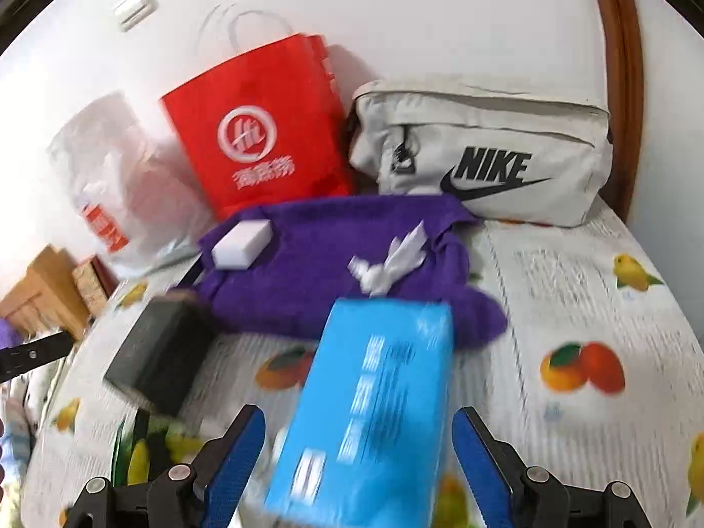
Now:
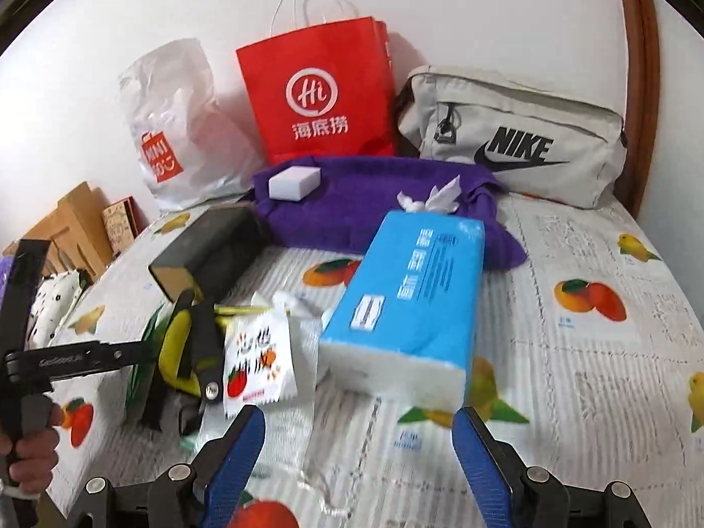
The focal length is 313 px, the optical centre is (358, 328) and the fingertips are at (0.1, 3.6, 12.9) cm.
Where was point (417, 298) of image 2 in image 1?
[362, 457]
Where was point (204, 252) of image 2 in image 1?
[151, 361]
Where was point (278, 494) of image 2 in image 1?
out of view
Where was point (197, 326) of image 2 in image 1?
[155, 460]
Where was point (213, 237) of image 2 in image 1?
[157, 342]
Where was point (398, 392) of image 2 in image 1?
out of view
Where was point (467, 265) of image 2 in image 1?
[427, 388]
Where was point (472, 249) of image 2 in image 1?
[433, 360]
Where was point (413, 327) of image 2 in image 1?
[359, 496]
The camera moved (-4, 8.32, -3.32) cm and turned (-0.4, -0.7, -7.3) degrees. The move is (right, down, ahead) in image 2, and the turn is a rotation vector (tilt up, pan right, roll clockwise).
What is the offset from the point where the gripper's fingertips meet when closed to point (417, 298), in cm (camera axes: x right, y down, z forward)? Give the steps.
Match in image 1: (362, 457)
Lens distortion: small
With the camera's turn undone = (362, 457) rotated by (0.4, 0.7, 7.3) degrees = (350, 454)
Disparity in y = 454 − 298 = 156 px
Pixels from centre = 454 − 328 = 126 px
Depth = (focal length × move down − pixels from centre × move ahead) / disparity = (313 × 8.32 − 126 × (-3.32)) / 156 = (2604.16 − (-418.32)) / 156 = 3022.48 / 156 = 19.4 cm
Right of the camera = (x − centre x) × depth / focal length = (417 − 358) × 19.4 / 313 = 3.7 cm
Down from the camera = (y − centre y) × depth / focal length = (298 − 328) × 19.4 / 313 = -1.9 cm
From the fingertips = (right, down, depth) − fingertips = (3.7, -1.9, 19.4) − (0.1, 3.6, 12.9) = (3.6, -5.5, 6.5) cm
Would closing now pinch that exact spot? no
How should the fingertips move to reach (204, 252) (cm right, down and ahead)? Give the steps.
Match in image 1: (151, 361)
Lens distortion: too large to triangulate
Estimated depth ≈ 27.0 cm
Right of the camera ≈ -14.9 cm
Down from the camera ≈ -7.4 cm
From the fingertips = (right, down, depth) − fingertips = (-14.9, -7.4, 27.0) − (0.1, 3.6, 12.9) = (-15.0, -11.0, 14.1) cm
Would closing now pinch that exact spot? no
